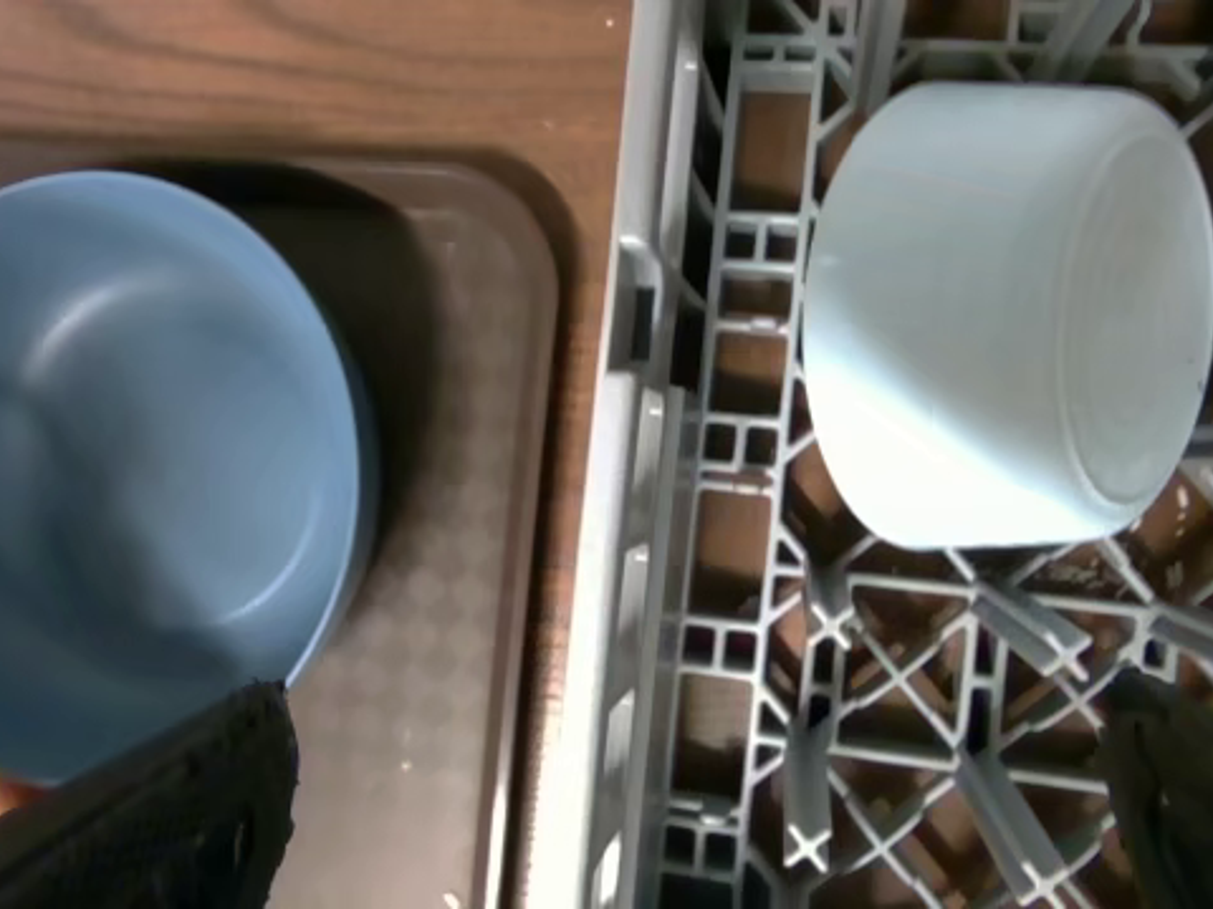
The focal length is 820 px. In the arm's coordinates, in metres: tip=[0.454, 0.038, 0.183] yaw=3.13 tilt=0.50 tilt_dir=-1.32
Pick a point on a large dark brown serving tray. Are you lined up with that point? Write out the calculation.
Large dark brown serving tray: at (413, 243)
Spot straight below the gripper: (761, 588)
Gap right in the picture ≈ -0.128 m
Gap up in the picture ≈ 0.123 m
Picture right, in the arm's axes = (cos(yaw), sin(yaw)) = (cos(3.13), sin(3.13)) = (-1.000, 0.012)
Picture up, in the arm's axes = (-sin(yaw), cos(yaw)) = (-0.012, -1.000)
Move = gap right · picture right + gap up · picture up = -0.128 · (-1.000, 0.012) + 0.123 · (-0.012, -1.000) = (0.127, -0.125) m
Goal = tip + move = (0.454, 0.038) + (0.127, -0.125) = (0.581, -0.087) m
Distance to move = √(0.127² + (-0.125)²) = 0.178 m
Lined up (within 0.02 m)? 0.178 ≥ 0.02, so no
